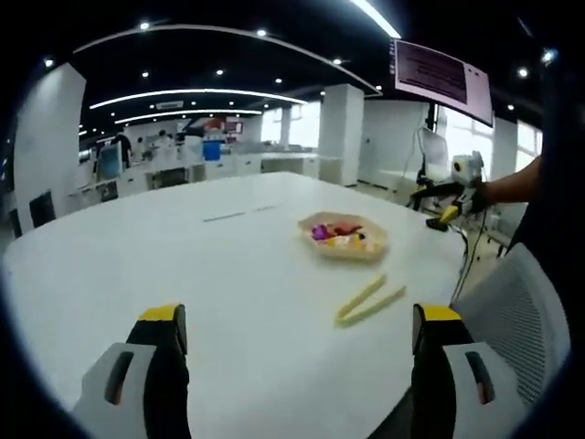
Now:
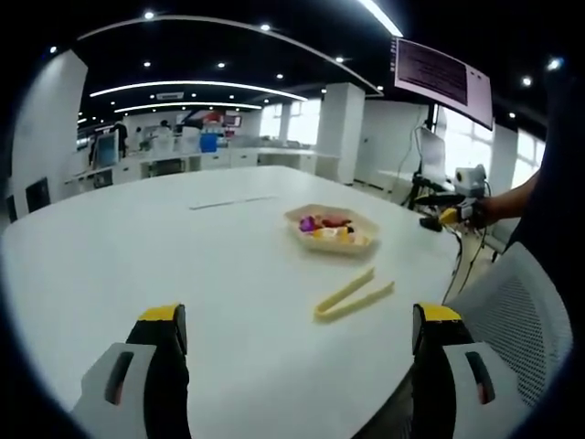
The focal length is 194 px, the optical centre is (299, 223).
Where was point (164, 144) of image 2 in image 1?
[168, 153]
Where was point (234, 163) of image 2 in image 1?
[239, 170]
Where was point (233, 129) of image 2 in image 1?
[235, 135]
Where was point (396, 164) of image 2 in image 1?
[399, 164]
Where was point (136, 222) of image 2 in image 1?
[148, 236]
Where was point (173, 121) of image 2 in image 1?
[173, 129]
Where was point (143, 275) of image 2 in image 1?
[161, 291]
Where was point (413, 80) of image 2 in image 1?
[413, 81]
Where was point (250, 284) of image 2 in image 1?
[270, 296]
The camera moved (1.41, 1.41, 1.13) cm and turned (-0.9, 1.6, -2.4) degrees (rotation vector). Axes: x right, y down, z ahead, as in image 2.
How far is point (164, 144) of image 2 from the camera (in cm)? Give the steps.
Same point in image 1: (168, 153)
Lens distortion: too large to triangulate
Estimated depth ~ 174.0 cm
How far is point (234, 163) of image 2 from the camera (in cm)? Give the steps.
Same point in image 1: (239, 170)
Lens distortion: small
With the camera's turn undone = (239, 170) rotated by (0.9, -1.6, 2.4) degrees = (235, 164)
Disparity in x = 235 - 234 = 1 px, too small to triangulate
Estimated depth ~ 236.4 cm
